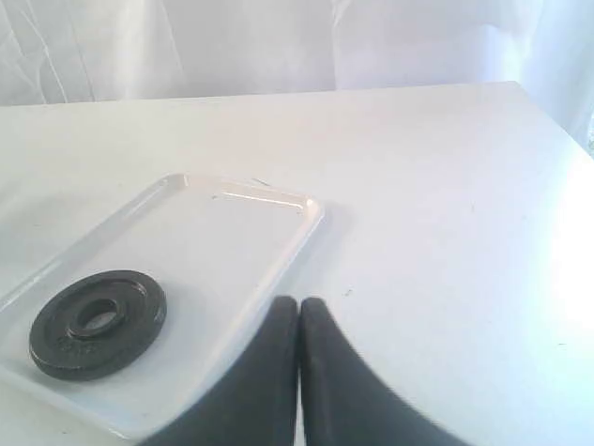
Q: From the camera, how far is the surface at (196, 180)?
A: 0.500 m.
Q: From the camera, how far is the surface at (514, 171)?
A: 0.470 m.
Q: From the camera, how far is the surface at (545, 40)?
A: 0.614 m.
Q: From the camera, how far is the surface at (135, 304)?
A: 0.343 m.
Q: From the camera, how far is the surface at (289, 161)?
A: 0.524 m.
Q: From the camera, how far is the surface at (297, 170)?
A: 0.506 m.
